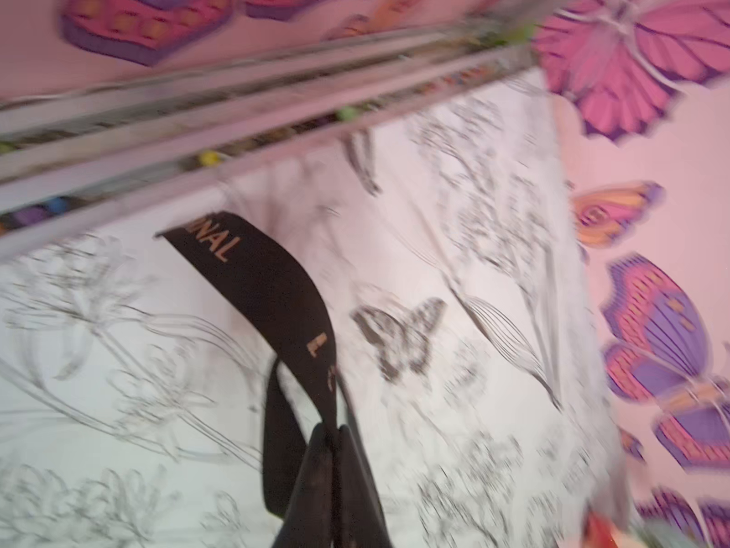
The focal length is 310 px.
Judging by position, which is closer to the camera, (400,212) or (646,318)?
(400,212)

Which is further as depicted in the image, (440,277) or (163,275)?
(440,277)

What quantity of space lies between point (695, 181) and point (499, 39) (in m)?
0.246

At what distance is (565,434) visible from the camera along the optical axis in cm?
38.9

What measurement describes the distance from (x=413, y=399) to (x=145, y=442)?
0.171 m

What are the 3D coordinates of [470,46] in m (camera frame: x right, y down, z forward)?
(0.112, -0.232, 0.344)

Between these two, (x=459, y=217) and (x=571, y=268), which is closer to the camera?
(x=459, y=217)

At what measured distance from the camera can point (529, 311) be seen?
34.1cm

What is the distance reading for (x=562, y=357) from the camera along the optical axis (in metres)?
0.387

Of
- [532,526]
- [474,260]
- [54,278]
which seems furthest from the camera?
[532,526]

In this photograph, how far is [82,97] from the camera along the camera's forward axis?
0.145 m

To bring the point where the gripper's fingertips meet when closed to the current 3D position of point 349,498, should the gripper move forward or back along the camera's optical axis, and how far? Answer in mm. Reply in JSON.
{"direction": "back", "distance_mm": 28}

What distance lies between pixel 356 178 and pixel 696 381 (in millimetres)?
510

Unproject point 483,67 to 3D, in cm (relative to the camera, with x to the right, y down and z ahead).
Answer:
(11.7, -19.4, 32.0)

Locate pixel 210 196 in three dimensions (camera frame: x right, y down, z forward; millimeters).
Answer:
(-78, -37, 147)

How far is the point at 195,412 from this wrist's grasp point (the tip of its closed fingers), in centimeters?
8.8

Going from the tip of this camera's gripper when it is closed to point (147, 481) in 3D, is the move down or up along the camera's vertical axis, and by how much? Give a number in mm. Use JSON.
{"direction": "down", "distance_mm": 39}

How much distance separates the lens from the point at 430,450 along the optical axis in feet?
0.812

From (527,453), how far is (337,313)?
27.2 cm

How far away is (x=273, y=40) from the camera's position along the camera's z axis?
0.641 ft

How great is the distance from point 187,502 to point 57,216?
0.139 meters

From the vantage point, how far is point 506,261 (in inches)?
12.37

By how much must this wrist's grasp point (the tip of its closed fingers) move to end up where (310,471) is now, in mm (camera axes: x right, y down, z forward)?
(-2, -5, -22)

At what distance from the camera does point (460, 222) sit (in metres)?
0.271

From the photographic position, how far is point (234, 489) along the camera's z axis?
15.5cm

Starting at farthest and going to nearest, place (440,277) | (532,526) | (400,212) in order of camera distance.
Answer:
(532,526)
(440,277)
(400,212)

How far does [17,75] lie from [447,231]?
26.7 centimetres
